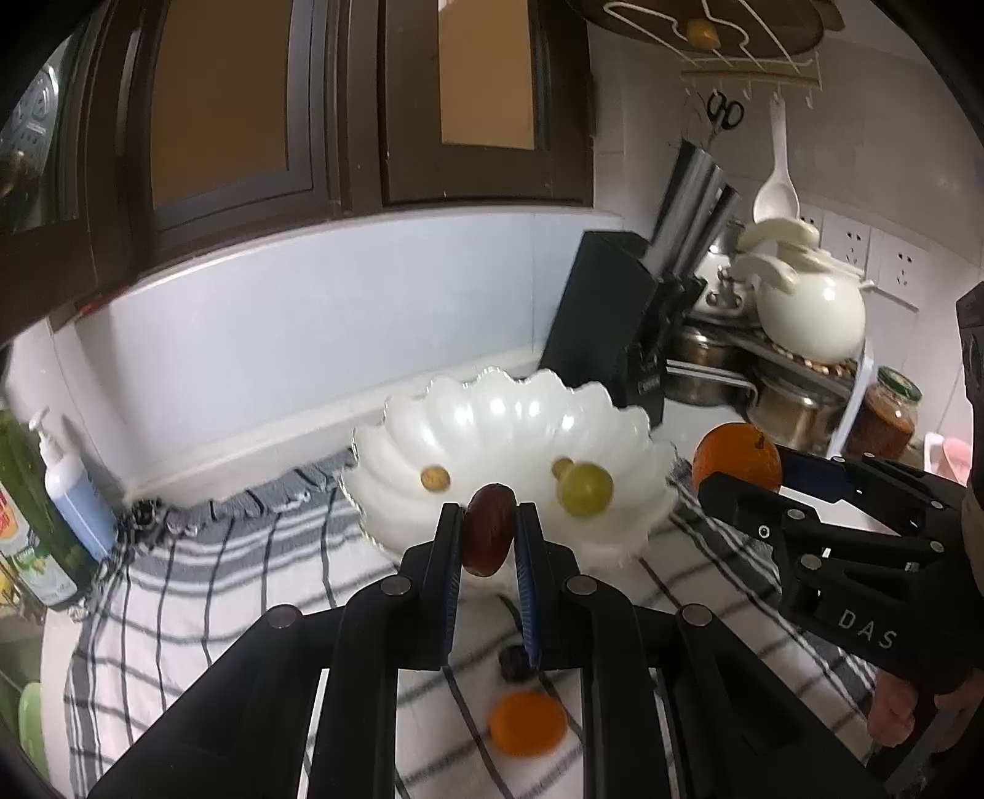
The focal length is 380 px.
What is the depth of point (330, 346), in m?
0.379
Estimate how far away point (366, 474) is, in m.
0.316
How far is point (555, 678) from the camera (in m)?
0.207
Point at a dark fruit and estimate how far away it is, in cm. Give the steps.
Pixel: (490, 514)
Opposite edges: (485, 577), (491, 483)
Span in the image = √((491 - 485)² + (577 - 483)²) = 94 px
Real span ≈ 3.1 cm
Distance = focal length × real span / span in the image = 380 × 3.1 / 94 = 12.5 cm
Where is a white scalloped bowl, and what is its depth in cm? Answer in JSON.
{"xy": [493, 428], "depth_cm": 42.2}
